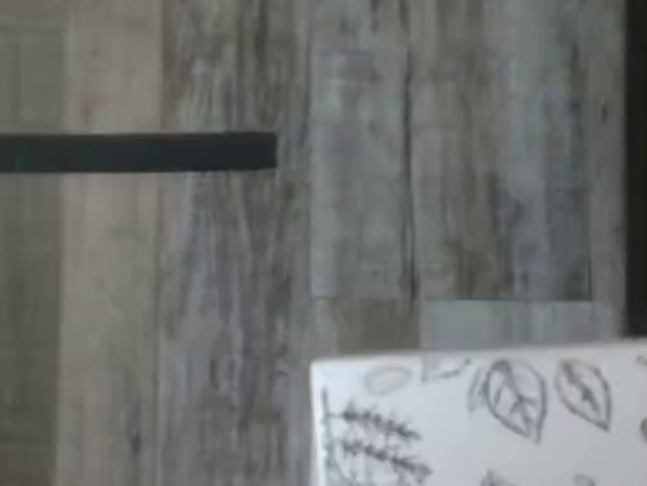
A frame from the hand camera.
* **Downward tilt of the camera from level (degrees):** 82
